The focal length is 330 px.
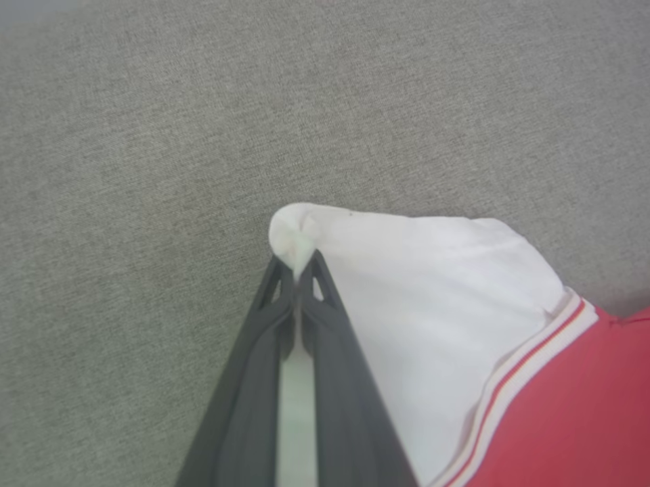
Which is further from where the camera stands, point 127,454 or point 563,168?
point 563,168

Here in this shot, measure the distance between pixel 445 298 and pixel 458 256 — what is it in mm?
20

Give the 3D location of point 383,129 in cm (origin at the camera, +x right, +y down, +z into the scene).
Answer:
(3.0, -6.0, 17.4)

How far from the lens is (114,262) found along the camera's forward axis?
0.147 meters

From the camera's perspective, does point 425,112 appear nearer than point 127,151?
No

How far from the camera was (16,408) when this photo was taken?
0.135m

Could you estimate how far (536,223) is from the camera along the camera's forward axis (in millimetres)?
180

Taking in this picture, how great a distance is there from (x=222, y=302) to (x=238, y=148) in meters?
0.075

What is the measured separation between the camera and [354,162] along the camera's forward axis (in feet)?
0.554

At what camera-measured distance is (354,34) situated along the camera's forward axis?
0.181 metres

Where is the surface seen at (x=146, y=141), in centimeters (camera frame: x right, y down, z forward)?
(-8.7, -5.0, 15.7)

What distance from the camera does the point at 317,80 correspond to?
173 millimetres

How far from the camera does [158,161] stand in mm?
156

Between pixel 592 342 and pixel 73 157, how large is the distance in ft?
0.870

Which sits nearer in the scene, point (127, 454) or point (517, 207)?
point (127, 454)

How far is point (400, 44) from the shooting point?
18.4 centimetres

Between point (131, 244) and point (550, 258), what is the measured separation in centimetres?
21.1

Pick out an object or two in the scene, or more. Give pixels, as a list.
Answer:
- white sleeve (424, 304)
